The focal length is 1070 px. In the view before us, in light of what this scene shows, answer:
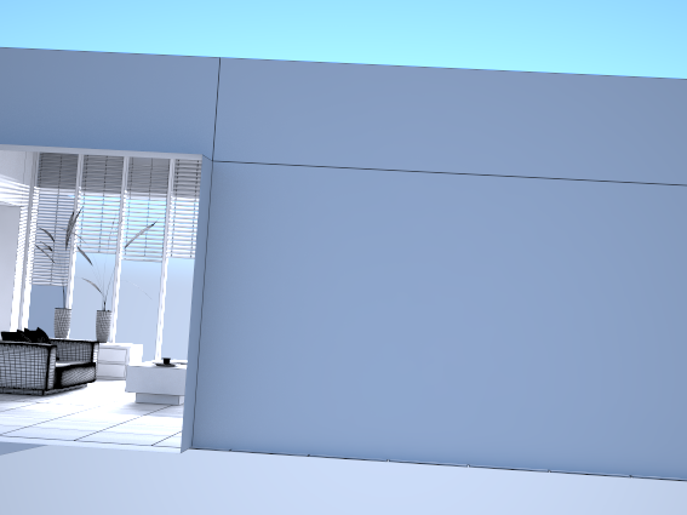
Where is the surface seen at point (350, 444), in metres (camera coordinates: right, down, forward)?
(0.06, 1.43, 8.24)

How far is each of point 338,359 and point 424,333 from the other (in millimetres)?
692

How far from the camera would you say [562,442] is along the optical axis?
810cm

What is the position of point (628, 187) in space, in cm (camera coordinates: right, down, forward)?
(220, -54, 814)

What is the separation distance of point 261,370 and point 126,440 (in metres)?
1.21

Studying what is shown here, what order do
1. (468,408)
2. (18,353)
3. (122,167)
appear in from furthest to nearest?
1. (122,167)
2. (18,353)
3. (468,408)

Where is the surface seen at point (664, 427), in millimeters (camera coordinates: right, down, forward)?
(2428, 1283, 8036)

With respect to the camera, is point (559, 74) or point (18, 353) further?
point (18, 353)

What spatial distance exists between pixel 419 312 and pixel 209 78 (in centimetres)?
249

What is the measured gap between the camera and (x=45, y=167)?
1510 cm

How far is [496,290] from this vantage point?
8.20m

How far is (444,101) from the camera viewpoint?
8.30 m

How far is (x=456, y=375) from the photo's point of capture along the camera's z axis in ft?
26.9

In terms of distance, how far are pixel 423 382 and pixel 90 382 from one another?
5.68m

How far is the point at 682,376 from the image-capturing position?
26.4 ft

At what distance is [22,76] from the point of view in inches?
339

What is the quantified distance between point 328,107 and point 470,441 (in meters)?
2.81

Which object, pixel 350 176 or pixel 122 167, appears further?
pixel 122 167

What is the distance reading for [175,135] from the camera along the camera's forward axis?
8.48m

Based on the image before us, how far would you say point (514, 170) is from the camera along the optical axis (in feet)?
27.0

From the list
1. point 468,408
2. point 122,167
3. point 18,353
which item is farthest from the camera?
point 122,167

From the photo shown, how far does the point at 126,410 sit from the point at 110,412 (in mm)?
298

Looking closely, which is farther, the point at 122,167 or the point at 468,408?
the point at 122,167
